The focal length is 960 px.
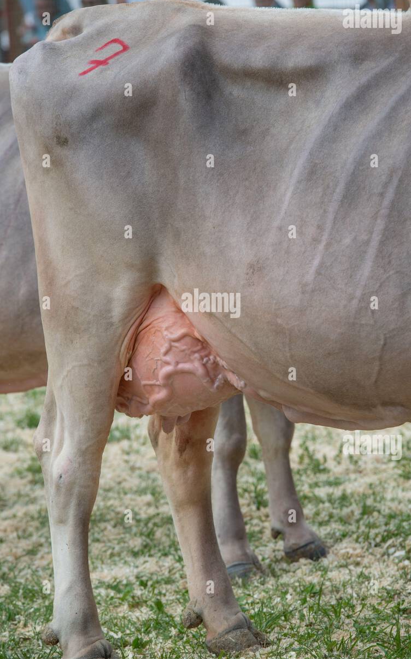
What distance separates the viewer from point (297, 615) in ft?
11.1

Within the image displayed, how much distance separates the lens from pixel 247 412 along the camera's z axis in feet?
24.4

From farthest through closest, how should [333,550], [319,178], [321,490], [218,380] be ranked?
[321,490], [333,550], [218,380], [319,178]

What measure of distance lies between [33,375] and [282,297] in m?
1.72

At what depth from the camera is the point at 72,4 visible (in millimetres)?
9826

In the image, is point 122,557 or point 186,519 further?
point 122,557

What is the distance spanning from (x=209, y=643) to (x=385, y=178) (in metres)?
1.67

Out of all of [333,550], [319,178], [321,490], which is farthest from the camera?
[321,490]

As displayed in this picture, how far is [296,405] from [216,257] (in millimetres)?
470

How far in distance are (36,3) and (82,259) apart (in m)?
7.33

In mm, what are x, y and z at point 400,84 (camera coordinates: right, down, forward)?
(477, -599, 2345)

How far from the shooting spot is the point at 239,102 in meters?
2.53

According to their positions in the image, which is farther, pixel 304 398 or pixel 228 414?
pixel 228 414

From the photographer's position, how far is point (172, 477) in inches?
127

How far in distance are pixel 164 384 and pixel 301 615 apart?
107 cm

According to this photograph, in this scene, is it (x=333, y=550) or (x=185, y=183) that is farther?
(x=333, y=550)

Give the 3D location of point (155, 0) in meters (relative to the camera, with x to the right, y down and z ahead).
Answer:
(-0.14, -0.95, 2.78)

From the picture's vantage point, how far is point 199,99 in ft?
8.32

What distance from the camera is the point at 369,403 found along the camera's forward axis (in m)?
2.43

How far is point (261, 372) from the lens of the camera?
2.59 meters

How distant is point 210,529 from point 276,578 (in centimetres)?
84

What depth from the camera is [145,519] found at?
15.5 ft

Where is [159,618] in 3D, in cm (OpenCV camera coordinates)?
(-16, 102, 339)
